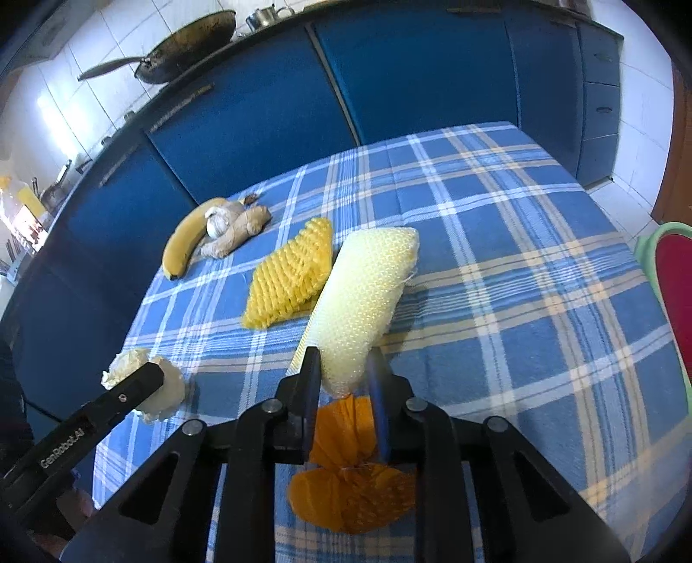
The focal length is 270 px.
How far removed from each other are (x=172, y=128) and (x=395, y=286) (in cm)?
53.9

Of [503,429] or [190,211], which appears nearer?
[503,429]

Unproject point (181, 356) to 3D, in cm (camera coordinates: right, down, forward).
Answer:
(-15.1, 6.5, 20.8)

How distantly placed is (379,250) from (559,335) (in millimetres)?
115

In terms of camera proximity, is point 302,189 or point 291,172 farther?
point 291,172

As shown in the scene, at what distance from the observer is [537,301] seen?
0.127 metres

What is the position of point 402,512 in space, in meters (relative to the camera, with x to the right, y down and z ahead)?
(0.025, 0.096, 0.081)

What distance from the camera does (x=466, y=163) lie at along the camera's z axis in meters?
0.226

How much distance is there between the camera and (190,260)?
313 mm

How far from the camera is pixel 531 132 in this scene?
53.1 cm

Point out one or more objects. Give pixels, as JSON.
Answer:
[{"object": "pale yellow foam-net sleeve", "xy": [361, 297]}]

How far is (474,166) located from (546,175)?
0.244 feet

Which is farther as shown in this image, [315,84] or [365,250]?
[315,84]

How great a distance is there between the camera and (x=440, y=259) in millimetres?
172

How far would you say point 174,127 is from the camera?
37.5 cm

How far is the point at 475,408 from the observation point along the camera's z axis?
111 millimetres

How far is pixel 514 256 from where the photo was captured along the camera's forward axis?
151 millimetres
